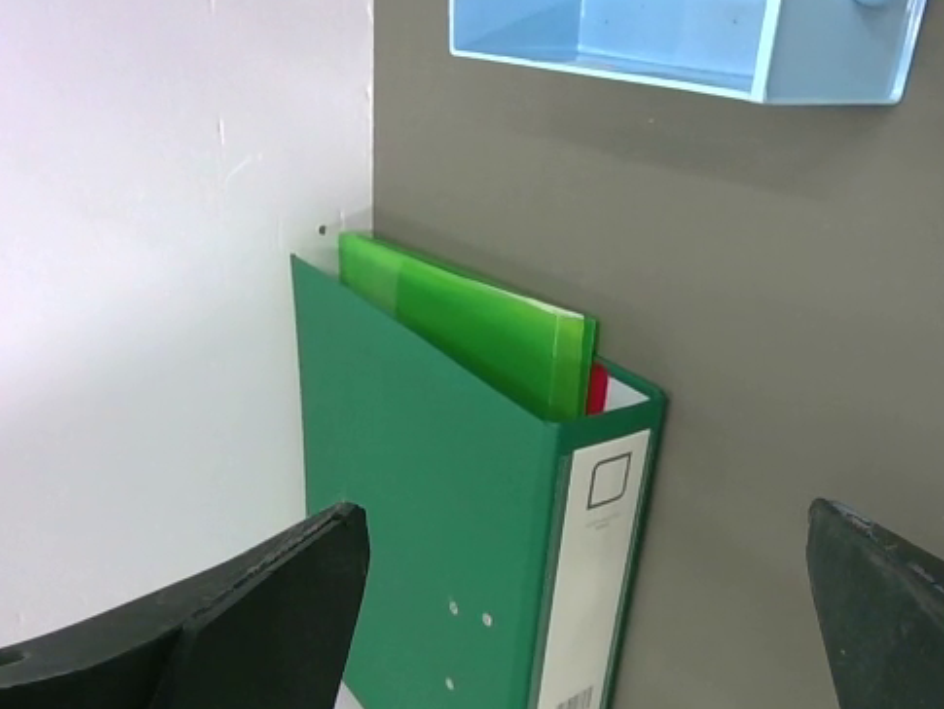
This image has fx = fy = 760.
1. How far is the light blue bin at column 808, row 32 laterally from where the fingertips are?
6.2 cm to the right.
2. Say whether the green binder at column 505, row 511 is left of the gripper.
Yes.
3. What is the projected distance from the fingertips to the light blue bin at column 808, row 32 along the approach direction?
~13.7 cm.
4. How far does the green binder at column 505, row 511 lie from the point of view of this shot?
~34.3 cm.
